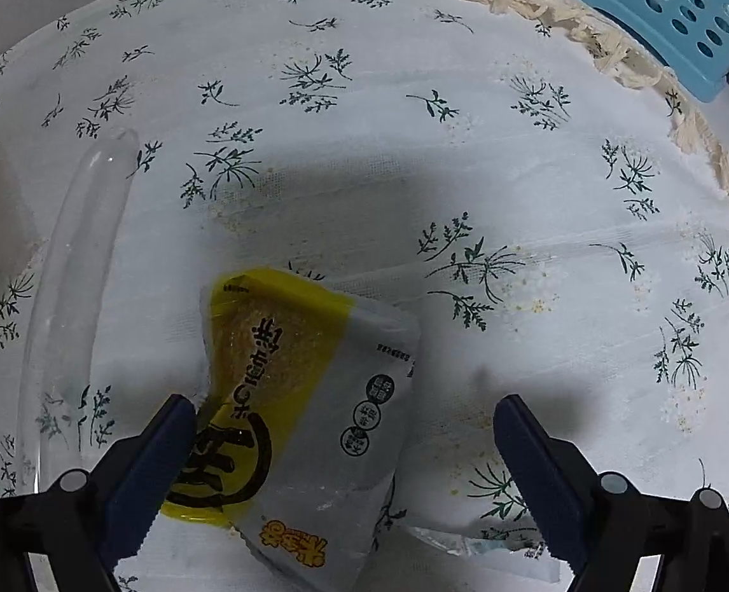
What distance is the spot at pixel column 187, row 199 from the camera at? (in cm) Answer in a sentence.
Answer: The spot at pixel column 187, row 199 lies at roughly 15 centimeters from the camera.
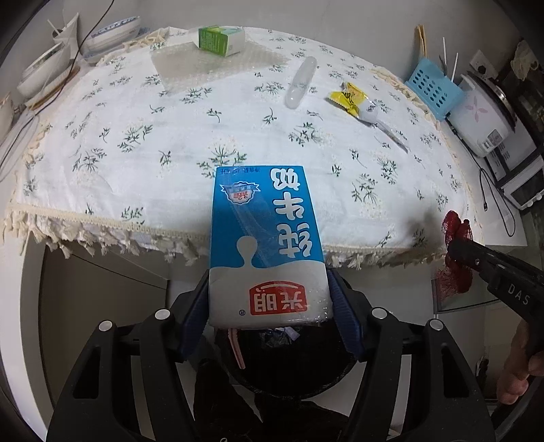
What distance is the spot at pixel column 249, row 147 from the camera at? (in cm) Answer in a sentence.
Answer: The spot at pixel column 249, row 147 lies at roughly 21 centimeters from the camera.
